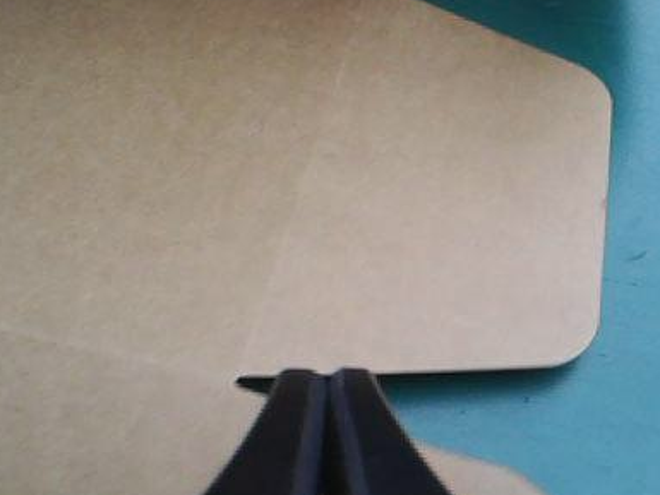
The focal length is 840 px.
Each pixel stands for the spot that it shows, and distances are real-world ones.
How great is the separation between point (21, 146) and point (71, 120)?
1.9cm

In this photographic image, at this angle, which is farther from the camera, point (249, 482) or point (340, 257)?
point (340, 257)

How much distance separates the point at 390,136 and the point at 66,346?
0.13 m

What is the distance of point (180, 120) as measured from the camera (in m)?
0.30

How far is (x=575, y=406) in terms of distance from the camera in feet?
0.82

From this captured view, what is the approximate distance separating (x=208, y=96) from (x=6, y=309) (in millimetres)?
102

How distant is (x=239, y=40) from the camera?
0.32 meters

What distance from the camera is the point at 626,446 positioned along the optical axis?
0.806ft

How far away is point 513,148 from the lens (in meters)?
0.30

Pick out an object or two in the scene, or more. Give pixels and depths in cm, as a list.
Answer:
- point (326, 381): 11.5 cm

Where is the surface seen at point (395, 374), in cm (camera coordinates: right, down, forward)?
(1.9, 3.8, 25.6)

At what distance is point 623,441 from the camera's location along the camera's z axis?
0.25 m

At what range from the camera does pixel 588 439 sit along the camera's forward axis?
0.25 m

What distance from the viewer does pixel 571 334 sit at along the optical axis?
26.0 cm

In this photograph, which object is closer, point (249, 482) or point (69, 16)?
point (249, 482)

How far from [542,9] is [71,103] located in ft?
0.60

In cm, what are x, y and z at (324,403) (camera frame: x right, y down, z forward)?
(-0.1, 1.9, 10.6)
